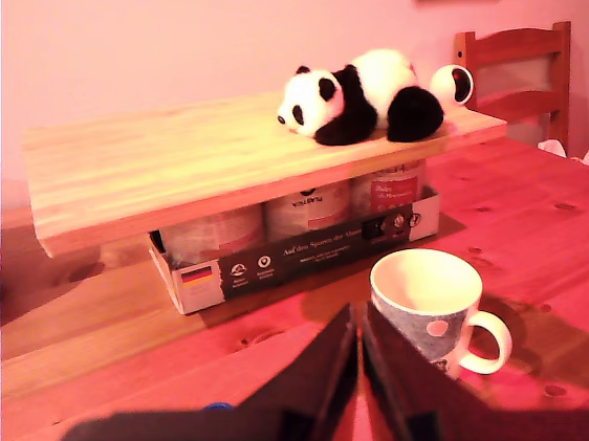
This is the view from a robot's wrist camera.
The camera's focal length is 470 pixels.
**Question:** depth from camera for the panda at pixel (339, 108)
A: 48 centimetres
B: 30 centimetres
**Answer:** A

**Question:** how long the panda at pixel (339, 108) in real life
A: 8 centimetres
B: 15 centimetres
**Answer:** B

